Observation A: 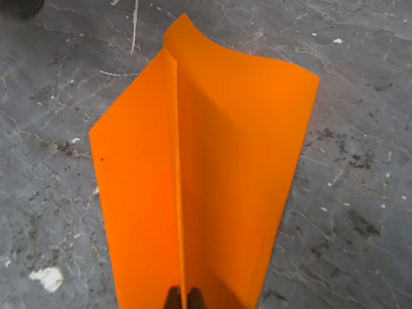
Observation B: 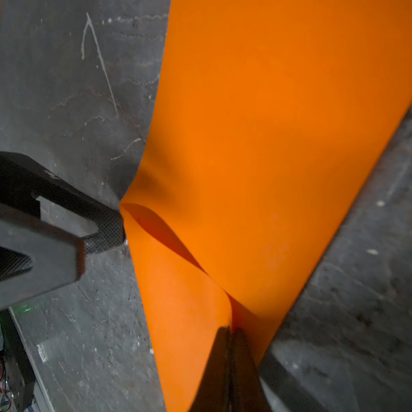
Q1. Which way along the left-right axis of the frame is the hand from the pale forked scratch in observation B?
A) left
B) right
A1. B

